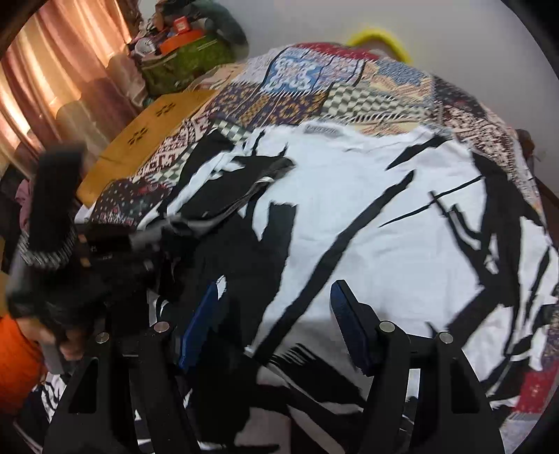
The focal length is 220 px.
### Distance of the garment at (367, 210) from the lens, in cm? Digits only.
15.6

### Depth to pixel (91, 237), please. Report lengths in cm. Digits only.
12.8

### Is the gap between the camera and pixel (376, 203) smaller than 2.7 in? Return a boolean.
False

